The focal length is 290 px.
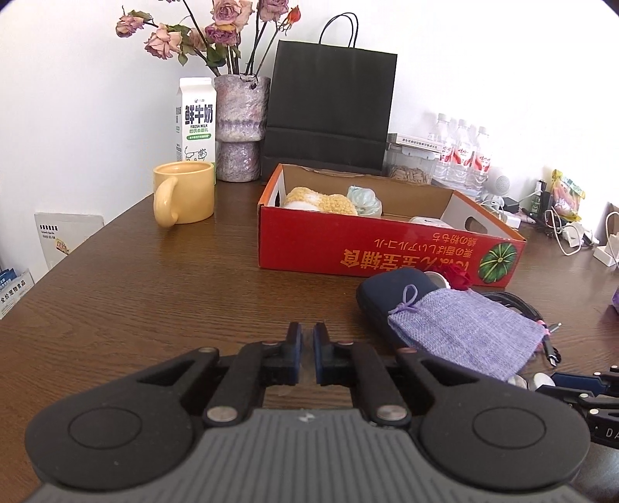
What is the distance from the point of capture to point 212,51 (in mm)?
466

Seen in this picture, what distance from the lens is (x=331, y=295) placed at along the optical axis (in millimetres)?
279

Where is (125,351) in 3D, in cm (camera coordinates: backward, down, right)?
(-18.2, 7.1, -14.1)

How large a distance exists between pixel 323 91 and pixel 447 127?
333 mm

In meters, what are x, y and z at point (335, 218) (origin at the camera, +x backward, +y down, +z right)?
(-0.276, -0.038, 0.026)

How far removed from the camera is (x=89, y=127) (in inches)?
24.70

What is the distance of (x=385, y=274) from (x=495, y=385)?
193 millimetres

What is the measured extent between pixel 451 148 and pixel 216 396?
744 millimetres

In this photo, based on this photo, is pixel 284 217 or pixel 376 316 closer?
pixel 376 316

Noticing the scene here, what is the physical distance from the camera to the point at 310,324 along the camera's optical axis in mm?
238

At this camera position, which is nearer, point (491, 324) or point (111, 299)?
point (491, 324)

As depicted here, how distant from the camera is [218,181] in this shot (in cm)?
61.7

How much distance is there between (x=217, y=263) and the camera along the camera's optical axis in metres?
0.31

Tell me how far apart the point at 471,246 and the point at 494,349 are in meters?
0.16

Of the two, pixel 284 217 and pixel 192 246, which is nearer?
pixel 284 217

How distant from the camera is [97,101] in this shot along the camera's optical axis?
1.940 feet

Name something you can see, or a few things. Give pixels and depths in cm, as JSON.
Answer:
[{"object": "open red box", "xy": [387, 252], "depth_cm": 29.5}, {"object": "black paper bag", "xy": [329, 108], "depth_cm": 53.9}, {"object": "yellow mug", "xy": [186, 197], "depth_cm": 37.4}, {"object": "dark zip case", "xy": [391, 288], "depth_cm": 23.1}, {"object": "milk carton", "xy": [197, 120], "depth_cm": 49.6}]

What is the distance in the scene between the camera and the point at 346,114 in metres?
0.54
